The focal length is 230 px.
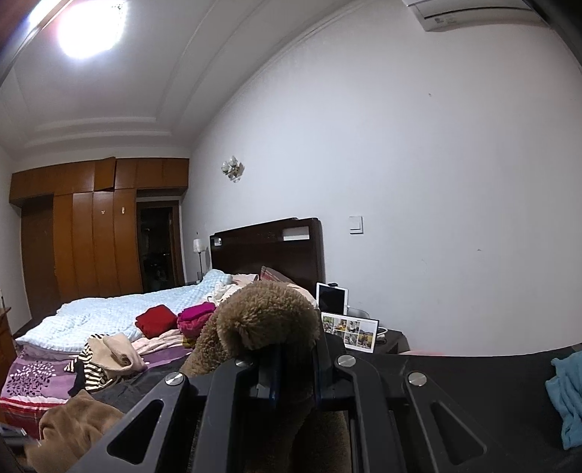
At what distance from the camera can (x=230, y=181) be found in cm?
223.5

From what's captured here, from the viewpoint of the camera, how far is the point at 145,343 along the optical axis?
94.5 centimetres

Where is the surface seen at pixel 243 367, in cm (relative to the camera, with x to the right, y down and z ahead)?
(-1.7, 4.6, 7.0)

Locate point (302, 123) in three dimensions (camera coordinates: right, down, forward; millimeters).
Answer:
(75, -769, 1430)

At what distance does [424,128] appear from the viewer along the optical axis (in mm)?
836

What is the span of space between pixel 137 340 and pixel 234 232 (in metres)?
1.35

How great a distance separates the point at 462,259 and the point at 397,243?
32.8 centimetres

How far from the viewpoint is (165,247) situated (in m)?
3.81

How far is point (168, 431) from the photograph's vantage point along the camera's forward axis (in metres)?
0.04

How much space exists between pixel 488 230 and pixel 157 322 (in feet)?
5.60

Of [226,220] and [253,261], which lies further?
[226,220]

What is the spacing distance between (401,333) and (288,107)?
1633 mm

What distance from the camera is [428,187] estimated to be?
2.825ft

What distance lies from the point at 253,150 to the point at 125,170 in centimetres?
231.2

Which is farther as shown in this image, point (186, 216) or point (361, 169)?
point (186, 216)

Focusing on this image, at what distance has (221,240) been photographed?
7.841 ft

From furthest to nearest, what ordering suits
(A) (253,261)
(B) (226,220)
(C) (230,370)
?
(B) (226,220) > (A) (253,261) > (C) (230,370)

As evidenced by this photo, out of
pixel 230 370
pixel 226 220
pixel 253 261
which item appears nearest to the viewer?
pixel 230 370

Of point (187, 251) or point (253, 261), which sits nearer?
point (253, 261)

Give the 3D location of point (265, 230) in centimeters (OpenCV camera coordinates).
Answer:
(-19.0, -4.4, 173.3)

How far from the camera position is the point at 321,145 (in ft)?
4.33

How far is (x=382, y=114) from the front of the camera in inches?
39.01

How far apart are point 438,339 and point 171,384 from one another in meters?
1.12
